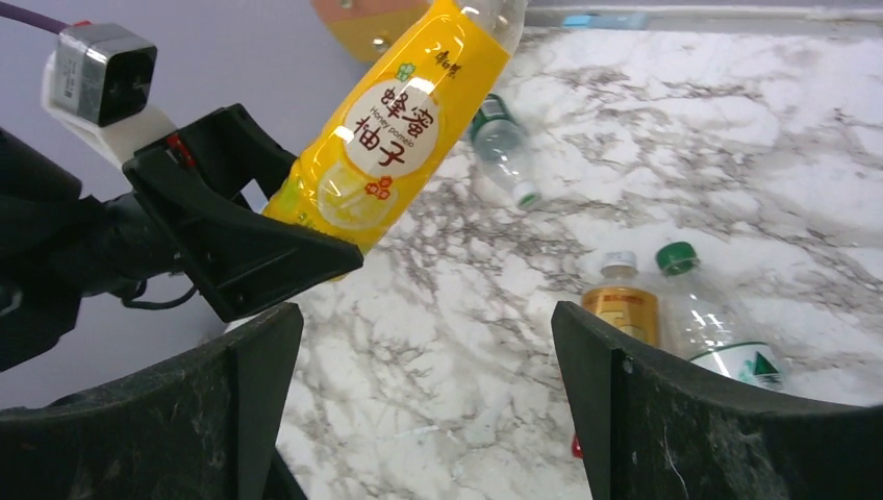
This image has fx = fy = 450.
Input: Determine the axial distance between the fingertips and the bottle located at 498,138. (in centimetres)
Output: 38.1 centimetres from the fingertips.
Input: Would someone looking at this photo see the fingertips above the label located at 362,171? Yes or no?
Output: No.
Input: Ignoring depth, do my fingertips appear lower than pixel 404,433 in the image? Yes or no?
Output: No.
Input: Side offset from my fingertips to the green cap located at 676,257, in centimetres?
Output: 20.4 centimetres right, roughly.
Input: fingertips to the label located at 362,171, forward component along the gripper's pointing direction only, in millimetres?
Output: The label located at 362,171 is 103 millimetres ahead.
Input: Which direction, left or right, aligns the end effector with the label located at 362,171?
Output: Should be left.
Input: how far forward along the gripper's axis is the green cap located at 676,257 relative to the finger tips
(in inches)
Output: Close to 6.1 inches.
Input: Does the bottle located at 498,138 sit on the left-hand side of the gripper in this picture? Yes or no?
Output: no
